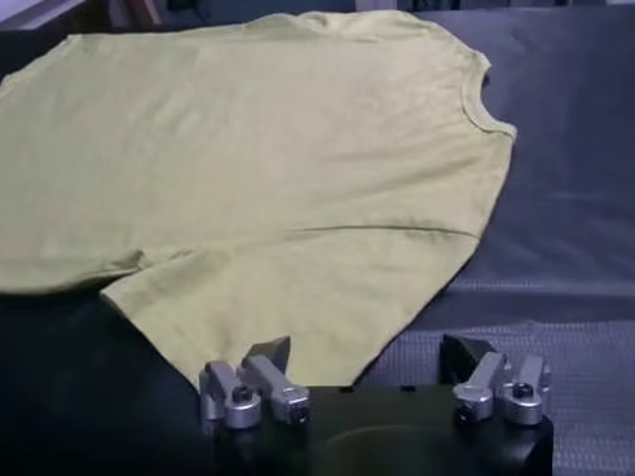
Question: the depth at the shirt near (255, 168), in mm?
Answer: ~366 mm

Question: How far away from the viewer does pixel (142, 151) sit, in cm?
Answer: ~41.3 cm

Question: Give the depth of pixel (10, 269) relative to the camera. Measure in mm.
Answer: ~320 mm

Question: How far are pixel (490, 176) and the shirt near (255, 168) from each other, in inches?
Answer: ~7.5 in

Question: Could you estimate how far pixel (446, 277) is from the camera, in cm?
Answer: ~25.8 cm

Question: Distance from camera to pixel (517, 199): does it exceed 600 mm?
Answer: no

